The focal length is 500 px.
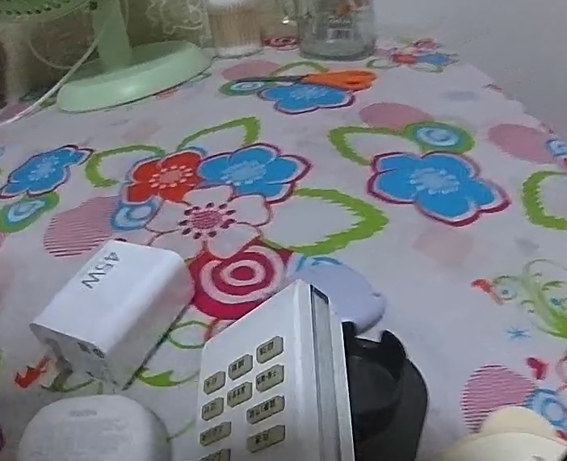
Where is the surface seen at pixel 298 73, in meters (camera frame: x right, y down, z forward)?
(0.014, -0.155, 0.470)

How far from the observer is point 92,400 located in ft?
0.500

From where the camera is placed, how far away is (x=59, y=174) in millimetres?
352

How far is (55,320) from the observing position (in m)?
0.180

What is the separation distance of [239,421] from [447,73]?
0.426 metres

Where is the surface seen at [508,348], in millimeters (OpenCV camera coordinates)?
(89, 43, 178)

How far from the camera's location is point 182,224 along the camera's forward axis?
0.885 ft

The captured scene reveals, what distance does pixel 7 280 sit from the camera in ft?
0.821

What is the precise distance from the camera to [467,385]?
0.544ft

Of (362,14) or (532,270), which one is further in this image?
(362,14)

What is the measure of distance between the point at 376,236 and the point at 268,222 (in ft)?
0.186

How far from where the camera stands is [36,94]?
575 millimetres

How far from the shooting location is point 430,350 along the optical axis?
18.1 cm

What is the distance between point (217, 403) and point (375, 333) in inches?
3.35

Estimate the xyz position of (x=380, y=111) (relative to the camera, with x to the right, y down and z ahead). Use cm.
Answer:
(7.3, -9.5, 37.4)

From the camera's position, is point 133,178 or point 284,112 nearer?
point 133,178

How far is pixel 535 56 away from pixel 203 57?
18.47 inches

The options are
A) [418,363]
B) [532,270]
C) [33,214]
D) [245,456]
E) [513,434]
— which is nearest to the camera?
[245,456]

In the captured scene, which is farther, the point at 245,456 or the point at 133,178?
the point at 133,178

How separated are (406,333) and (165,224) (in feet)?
0.482

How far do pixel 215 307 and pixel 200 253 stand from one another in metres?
0.041

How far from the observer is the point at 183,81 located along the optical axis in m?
0.486

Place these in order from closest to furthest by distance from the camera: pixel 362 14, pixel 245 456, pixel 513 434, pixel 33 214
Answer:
pixel 245 456 < pixel 513 434 < pixel 33 214 < pixel 362 14
